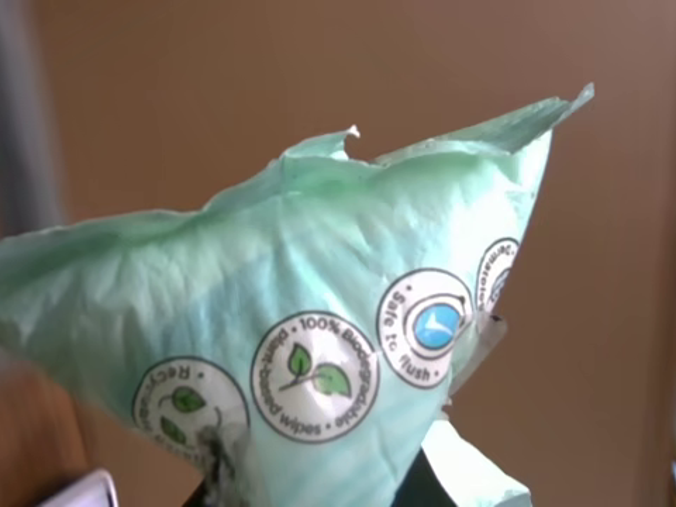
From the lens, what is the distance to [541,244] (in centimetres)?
48.1

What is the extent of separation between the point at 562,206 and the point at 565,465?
31.3cm

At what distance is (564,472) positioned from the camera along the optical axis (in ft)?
1.799

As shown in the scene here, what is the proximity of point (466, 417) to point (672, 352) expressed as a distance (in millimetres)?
228

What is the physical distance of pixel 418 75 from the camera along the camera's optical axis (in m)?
0.458

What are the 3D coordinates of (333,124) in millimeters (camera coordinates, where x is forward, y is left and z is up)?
(483, 6, 136)

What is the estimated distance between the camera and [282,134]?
0.496 metres

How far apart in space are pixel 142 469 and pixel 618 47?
0.774 meters

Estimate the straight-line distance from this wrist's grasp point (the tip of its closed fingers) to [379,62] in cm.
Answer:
43.3

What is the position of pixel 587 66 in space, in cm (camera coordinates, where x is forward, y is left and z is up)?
(43.3, -23.5, 17.5)

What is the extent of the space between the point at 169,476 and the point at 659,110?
29.11 inches

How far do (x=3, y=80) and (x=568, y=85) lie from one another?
63.1 cm

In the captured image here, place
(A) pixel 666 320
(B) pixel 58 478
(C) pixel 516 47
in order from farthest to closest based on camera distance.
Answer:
(B) pixel 58 478 → (A) pixel 666 320 → (C) pixel 516 47

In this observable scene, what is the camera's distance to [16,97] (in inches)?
21.13

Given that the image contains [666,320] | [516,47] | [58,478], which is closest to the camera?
[516,47]

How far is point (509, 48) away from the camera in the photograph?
17.32 inches

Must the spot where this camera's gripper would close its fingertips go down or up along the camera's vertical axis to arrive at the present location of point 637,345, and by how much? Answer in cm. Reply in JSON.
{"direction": "down", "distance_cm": 6.5}

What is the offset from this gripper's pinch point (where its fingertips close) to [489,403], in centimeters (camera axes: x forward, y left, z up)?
(44.3, -18.1, -14.2)

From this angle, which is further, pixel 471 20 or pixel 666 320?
pixel 666 320

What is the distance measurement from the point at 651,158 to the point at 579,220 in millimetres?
84

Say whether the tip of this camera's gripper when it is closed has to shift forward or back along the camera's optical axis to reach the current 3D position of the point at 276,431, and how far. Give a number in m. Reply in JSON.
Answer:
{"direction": "back", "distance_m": 0.029}

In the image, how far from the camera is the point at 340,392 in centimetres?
6.8

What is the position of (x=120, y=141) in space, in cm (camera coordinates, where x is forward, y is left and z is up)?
(52.9, 25.6, 13.2)

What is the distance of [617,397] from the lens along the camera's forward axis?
512 millimetres

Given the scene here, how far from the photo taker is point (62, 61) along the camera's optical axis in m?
0.516

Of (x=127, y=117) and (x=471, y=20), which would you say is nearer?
(x=471, y=20)

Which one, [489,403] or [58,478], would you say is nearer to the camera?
[489,403]
